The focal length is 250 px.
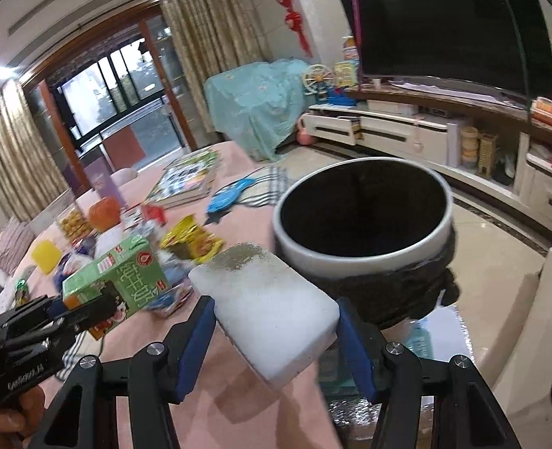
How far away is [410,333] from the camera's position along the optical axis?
322 millimetres

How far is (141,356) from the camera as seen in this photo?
6.5 centimetres

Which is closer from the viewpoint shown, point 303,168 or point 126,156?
point 303,168

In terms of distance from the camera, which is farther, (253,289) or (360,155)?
(360,155)

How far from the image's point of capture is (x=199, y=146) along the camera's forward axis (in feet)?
8.747

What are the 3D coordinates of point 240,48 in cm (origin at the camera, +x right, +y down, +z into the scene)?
(-38.3, -195.2, 218.9)

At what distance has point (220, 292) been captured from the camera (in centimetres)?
11.5

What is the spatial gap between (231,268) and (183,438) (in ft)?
0.473

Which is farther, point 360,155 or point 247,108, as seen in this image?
point 247,108

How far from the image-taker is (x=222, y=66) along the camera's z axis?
2226mm

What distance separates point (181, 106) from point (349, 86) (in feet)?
6.127

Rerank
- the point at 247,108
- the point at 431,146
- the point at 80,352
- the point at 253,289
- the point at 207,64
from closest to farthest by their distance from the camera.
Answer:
the point at 253,289 < the point at 80,352 < the point at 431,146 < the point at 247,108 < the point at 207,64

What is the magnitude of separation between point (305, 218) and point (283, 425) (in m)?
0.248

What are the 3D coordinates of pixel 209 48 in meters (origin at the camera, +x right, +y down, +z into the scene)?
(-0.682, -1.865, 2.042)

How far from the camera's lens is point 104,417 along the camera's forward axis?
0.137ft

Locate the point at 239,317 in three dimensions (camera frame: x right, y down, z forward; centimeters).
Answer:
(-1.6, 4.0, 10.2)

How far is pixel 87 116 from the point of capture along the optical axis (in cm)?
275.5

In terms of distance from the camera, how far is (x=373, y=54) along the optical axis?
1.118m

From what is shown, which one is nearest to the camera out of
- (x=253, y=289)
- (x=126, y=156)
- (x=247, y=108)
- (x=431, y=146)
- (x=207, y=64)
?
(x=253, y=289)

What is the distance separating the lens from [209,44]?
6.607ft

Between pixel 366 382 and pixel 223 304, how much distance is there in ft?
0.235

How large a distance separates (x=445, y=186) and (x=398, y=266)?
0.396 feet

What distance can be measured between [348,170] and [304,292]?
0.264m
